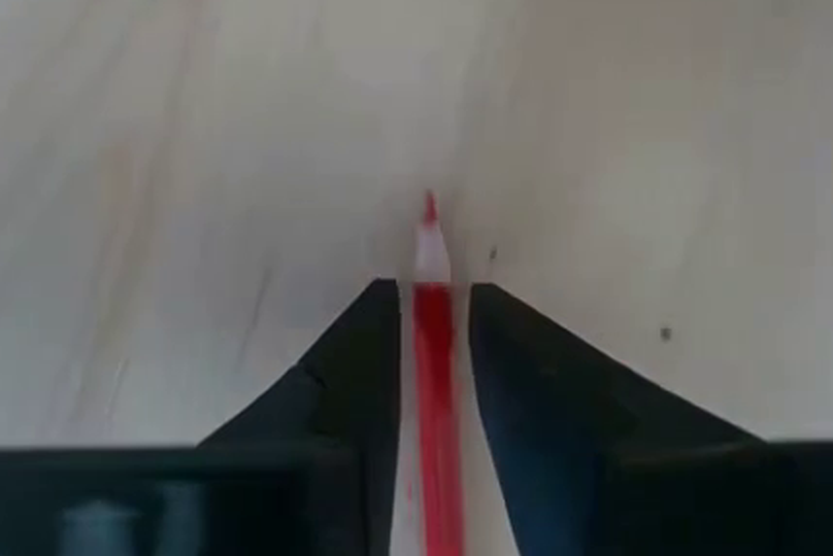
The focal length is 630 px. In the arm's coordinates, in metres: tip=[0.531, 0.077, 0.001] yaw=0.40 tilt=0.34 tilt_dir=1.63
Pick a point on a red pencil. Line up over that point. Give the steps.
Red pencil: pixel (433, 315)
Spot straight below the gripper: (437, 318)
Error right in the picture ≈ -0.002 m
Error up in the picture ≈ 0.001 m
Picture right, in the arm's axes = (cos(yaw), sin(yaw)) = (cos(0.40), sin(0.40)) = (0.921, 0.389)
Picture up, in the arm's axes = (-sin(yaw), cos(yaw)) = (-0.389, 0.921)
Move = error right × picture right + error up × picture up = -0.002 × (0.921, 0.389) + 0.001 × (-0.389, 0.921) = (-0.002, 0.000) m
New position = tip + move = (0.531, 0.077) + (-0.002, 0.000) = (0.529, 0.077) m
Distance to move = √((-0.002)² + 0.000²) = 0.002 m
Lined up already (within 0.02 m)? 0.002 < 0.02, so yes
